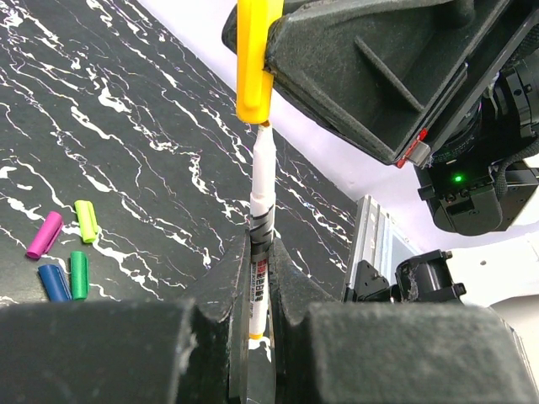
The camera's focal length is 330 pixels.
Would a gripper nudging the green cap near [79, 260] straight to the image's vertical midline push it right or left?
right
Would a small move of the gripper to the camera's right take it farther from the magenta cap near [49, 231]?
yes
